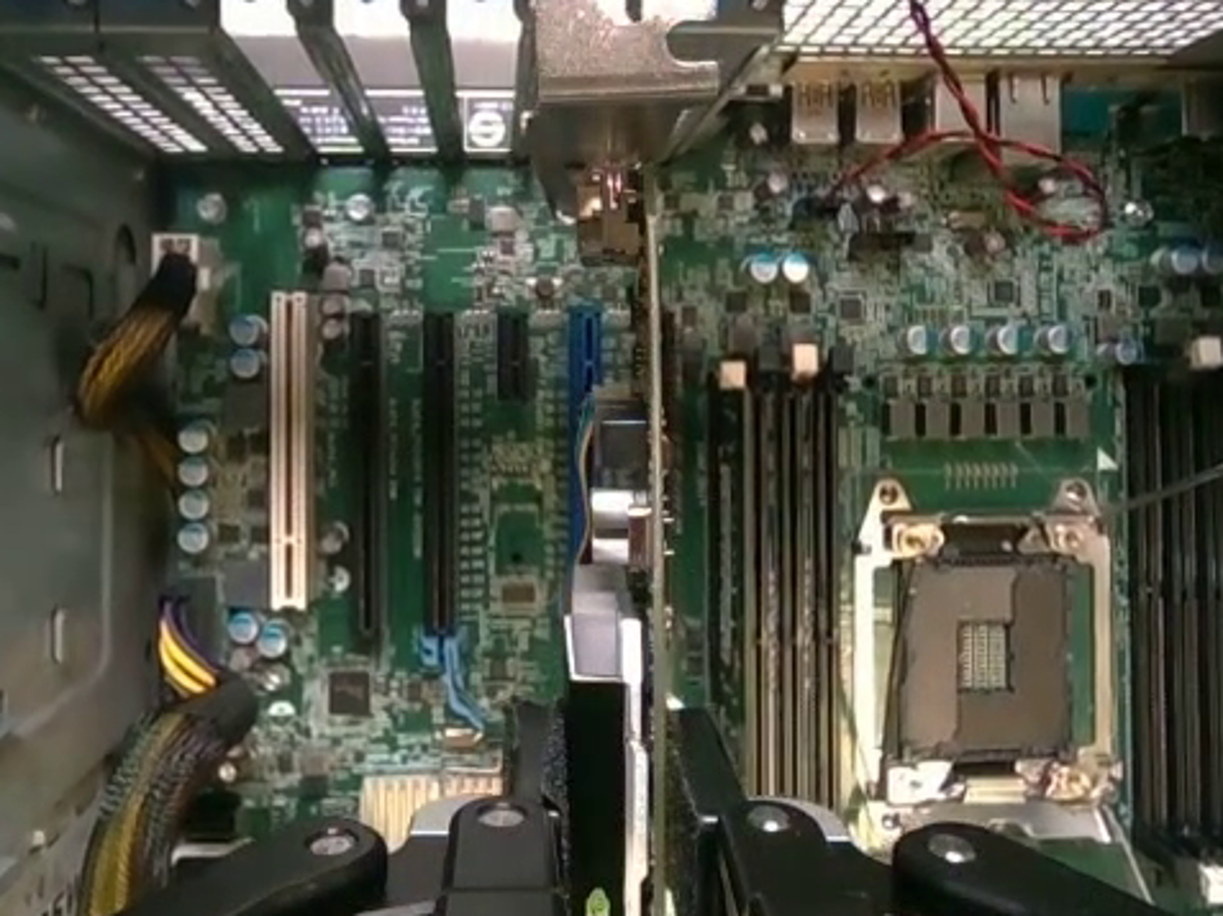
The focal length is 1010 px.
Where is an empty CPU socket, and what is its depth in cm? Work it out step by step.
Location: (988, 650)
Endpoints: (979, 764), (988, 556)
Size in the image = √((988 - 979)² + (764 - 556)²) = 208 px
True size ≈ 6.0 cm
Distance from the camera = focal length × true size / size in the image = 1010 × 6.0 / 208 = 29.1 cm
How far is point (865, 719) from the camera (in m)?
0.289
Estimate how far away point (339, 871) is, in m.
0.097
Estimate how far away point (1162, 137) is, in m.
0.286
